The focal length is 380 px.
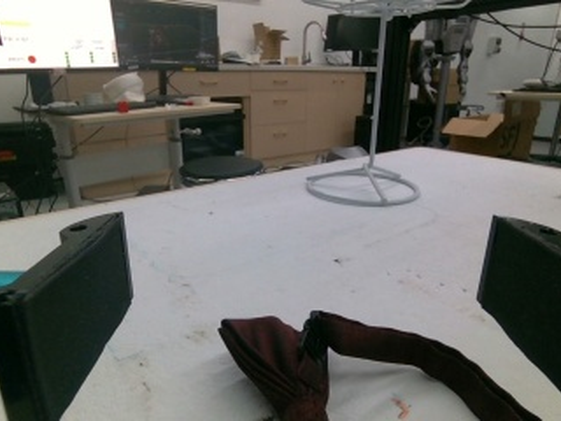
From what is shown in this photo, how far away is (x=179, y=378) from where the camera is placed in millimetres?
178

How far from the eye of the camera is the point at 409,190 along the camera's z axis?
479 millimetres

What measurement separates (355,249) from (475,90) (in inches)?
169.50

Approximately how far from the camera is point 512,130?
224.8 centimetres

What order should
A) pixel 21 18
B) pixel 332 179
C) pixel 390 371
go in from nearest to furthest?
pixel 390 371, pixel 332 179, pixel 21 18

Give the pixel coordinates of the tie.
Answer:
(369, 341)

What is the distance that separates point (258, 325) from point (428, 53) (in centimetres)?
368.7

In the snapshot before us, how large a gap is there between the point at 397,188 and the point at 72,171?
1609mm

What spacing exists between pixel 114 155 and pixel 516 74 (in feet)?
12.062

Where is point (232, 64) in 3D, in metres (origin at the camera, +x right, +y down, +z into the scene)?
(-0.369, -1.117, 2.873)

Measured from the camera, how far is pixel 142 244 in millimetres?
319

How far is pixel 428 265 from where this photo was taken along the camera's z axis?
290 millimetres

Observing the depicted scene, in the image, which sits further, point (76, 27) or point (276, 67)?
point (276, 67)

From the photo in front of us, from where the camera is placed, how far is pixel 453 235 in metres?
0.344

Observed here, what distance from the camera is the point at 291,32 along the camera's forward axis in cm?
343.3

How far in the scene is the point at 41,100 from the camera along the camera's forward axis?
5.089ft

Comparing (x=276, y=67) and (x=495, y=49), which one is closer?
(x=276, y=67)

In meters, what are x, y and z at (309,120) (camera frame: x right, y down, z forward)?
(0.251, -0.792, 3.341)
